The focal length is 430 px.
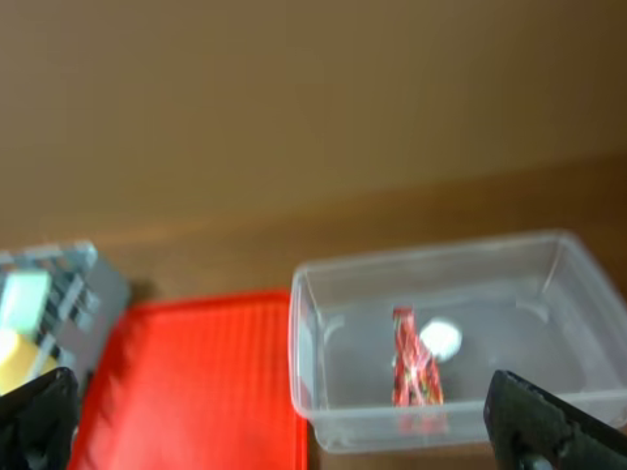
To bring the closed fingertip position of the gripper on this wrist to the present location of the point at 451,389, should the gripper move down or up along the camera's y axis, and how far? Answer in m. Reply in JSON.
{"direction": "down", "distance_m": 0.140}

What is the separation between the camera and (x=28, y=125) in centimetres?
62.6

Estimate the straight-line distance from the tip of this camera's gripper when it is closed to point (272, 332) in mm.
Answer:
496

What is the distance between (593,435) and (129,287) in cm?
71.0

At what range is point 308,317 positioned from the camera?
52.9cm

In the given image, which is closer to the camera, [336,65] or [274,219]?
[336,65]

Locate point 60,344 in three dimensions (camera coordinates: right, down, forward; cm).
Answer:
(-32.8, 14.2, 52.4)

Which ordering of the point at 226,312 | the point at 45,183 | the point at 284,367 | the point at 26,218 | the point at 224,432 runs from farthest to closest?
the point at 26,218
the point at 45,183
the point at 226,312
the point at 284,367
the point at 224,432

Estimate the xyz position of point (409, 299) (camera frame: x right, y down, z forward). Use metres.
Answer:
(0.125, 0.085, 0.570)

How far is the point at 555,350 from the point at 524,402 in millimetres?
488

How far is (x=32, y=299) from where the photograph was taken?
553 mm

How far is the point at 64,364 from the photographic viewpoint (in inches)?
20.75

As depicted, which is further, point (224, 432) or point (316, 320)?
point (316, 320)

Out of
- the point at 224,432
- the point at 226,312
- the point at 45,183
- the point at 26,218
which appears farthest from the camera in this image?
the point at 26,218

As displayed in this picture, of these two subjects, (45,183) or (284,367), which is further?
(45,183)

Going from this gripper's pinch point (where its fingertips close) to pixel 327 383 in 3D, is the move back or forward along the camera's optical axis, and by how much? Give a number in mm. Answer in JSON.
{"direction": "forward", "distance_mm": 423}

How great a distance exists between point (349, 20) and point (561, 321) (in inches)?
17.61

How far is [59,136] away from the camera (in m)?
0.640

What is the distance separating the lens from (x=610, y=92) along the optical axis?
2.009ft

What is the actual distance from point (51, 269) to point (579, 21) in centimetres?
81.9

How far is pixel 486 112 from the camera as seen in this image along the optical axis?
631 millimetres

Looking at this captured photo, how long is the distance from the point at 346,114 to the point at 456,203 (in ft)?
0.750

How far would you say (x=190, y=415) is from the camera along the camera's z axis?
1.688 ft

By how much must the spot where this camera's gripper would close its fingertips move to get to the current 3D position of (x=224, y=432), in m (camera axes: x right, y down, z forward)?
(-0.099, 0.200, 0.399)

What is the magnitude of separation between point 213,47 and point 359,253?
0.358 meters

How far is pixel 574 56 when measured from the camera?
0.576m

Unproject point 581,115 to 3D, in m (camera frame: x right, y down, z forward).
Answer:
(0.387, -0.173, 0.639)
